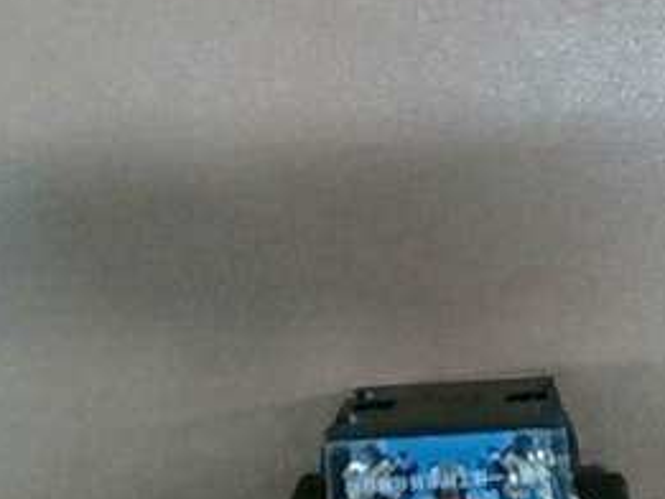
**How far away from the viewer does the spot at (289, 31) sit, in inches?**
The spot at (289, 31) sits about 6.1 inches away.

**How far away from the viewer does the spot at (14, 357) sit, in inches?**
The spot at (14, 357) sits about 6.7 inches away.

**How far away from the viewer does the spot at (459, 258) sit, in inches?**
The spot at (459, 258) sits about 6.1 inches away.

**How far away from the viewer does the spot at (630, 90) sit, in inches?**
The spot at (630, 90) sits about 5.8 inches away.

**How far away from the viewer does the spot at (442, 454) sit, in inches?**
The spot at (442, 454) sits about 5.4 inches away.

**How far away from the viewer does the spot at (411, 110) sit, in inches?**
The spot at (411, 110) sits about 6.1 inches away.

